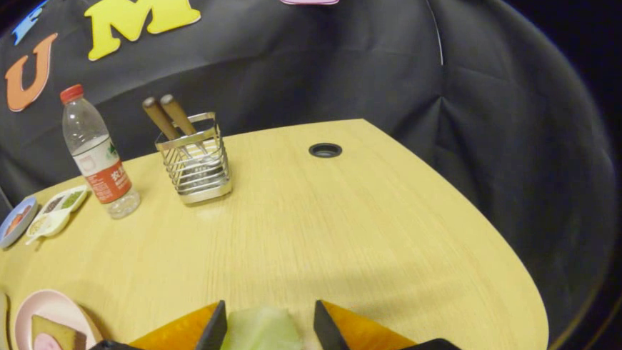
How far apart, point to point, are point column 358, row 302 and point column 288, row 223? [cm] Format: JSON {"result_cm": 12.4}
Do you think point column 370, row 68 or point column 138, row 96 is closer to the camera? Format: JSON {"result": "point column 138, row 96"}
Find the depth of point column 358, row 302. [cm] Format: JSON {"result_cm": 15.7}
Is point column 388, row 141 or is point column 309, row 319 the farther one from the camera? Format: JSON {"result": "point column 388, row 141"}
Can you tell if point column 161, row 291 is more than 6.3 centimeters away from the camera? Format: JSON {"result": true}
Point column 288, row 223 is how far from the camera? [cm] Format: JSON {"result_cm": 24.6}
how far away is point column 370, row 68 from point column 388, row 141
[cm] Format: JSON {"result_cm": 36.2}
